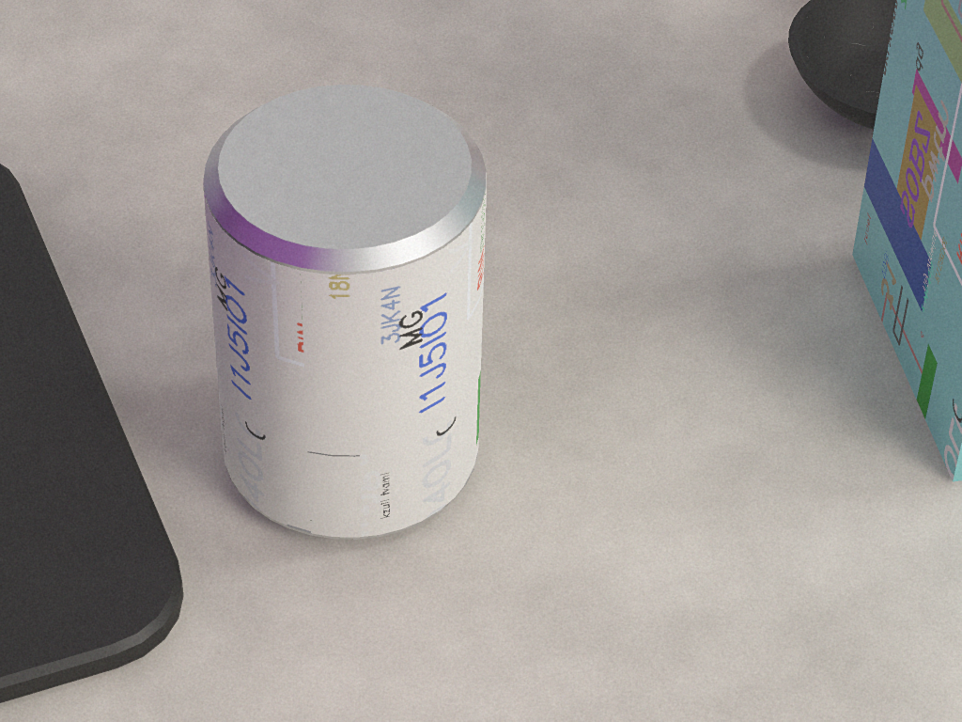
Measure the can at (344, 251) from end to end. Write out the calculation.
Physical span ≈ 12.6 cm
Edge pixels: (344, 85), (344, 539)
Apparent span = 539 − 85 = 454 px
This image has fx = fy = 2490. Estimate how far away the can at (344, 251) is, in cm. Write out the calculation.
Depth = focal length × physical span ÷ apparent span = 2490 × 12.6 ÷ 454 = 69.1 cm
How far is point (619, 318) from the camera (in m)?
0.769
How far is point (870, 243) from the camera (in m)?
0.771
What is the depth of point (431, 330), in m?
0.651
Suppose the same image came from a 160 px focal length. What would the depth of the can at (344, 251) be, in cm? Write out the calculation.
Depth = focal length × physical span ÷ apparent span = 160 × 12.6 ÷ 454 = 4.4 cm
